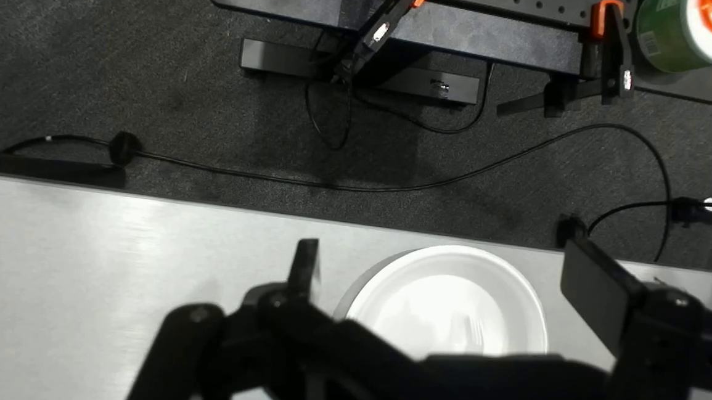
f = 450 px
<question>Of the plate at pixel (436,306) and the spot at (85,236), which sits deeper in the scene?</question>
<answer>My answer is the plate at pixel (436,306).</answer>
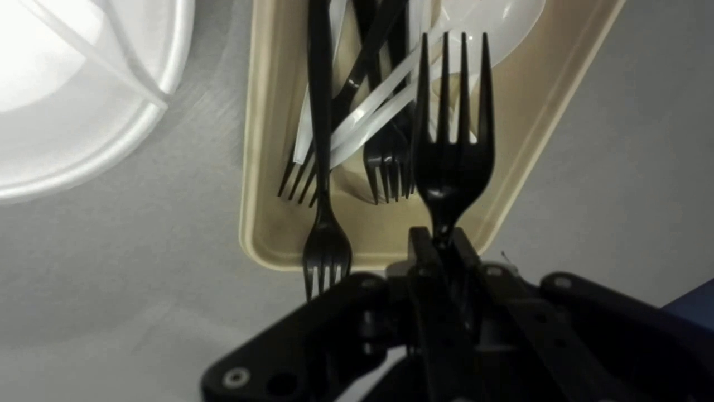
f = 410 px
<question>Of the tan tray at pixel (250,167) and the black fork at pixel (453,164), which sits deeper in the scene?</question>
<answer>My answer is the tan tray.</answer>
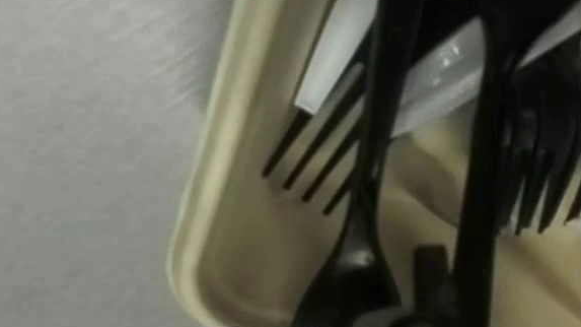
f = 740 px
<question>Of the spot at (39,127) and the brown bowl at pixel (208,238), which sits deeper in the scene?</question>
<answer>My answer is the spot at (39,127).</answer>
